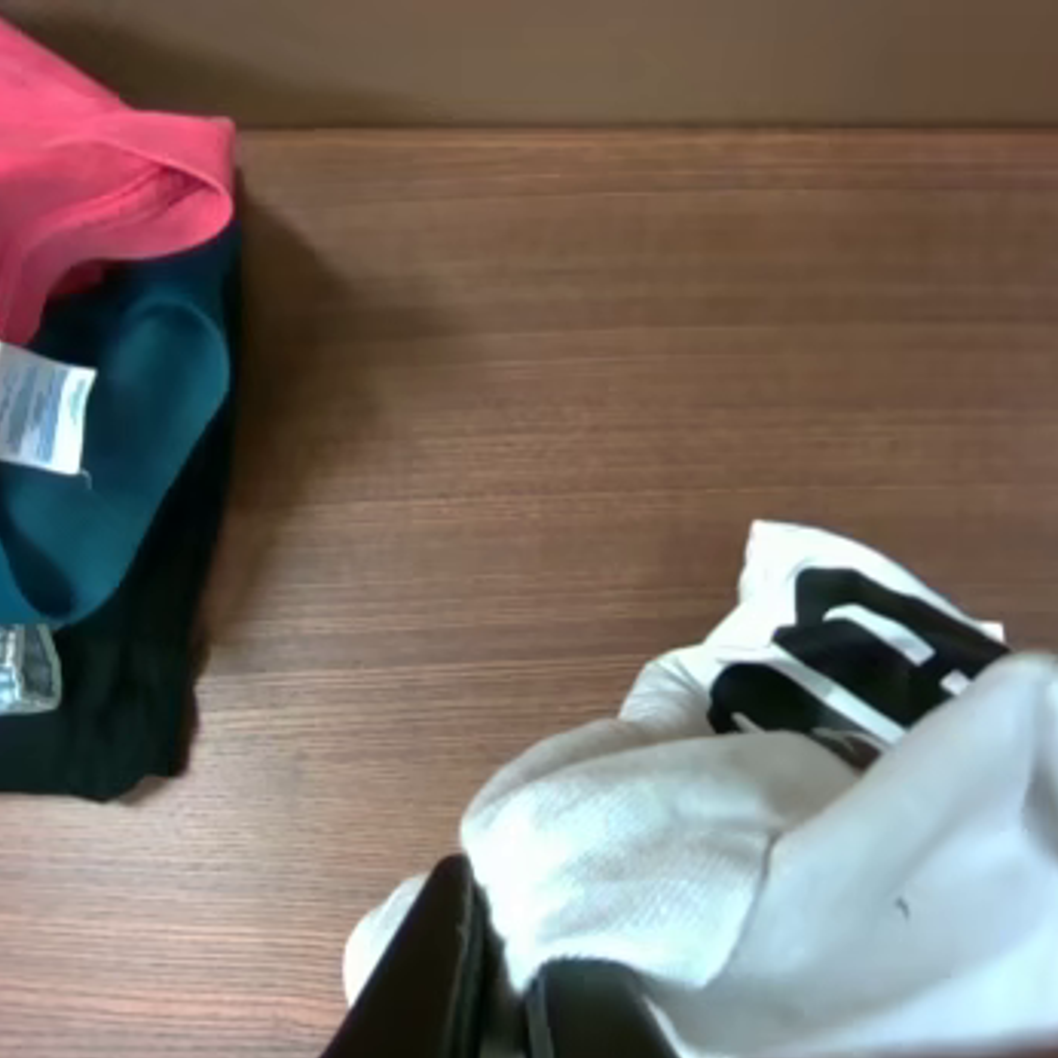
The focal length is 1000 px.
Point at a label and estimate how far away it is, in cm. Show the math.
Pixel: (16, 426)
Opposite edges: (10, 460), (36, 357)
Span in the image = sqrt((36 - 10)^2 + (460 - 357)^2) = 106 px
Real span ≈ 3.2 cm
Depth = focal length * real span / span in the image = 1000 * 3.2 / 106 = 30.2 cm
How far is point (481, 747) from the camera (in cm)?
37.8
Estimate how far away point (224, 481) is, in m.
0.409
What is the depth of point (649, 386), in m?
0.413
